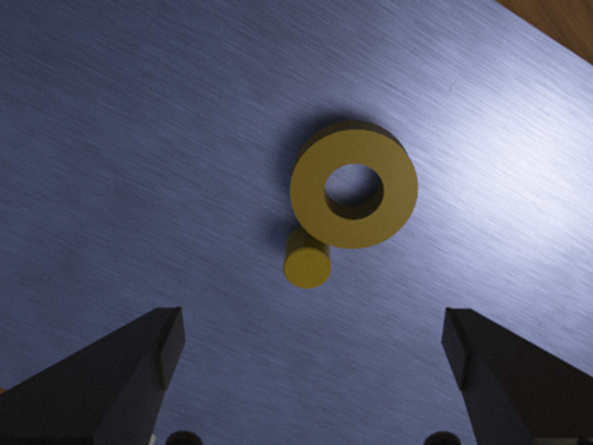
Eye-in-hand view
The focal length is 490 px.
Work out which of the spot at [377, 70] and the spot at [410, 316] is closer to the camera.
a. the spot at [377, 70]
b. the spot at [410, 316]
a
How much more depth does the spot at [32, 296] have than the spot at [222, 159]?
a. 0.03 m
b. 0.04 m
b
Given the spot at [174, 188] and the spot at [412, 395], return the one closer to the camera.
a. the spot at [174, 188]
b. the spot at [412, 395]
a
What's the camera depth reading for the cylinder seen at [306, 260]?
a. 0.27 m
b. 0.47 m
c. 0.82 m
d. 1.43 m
a
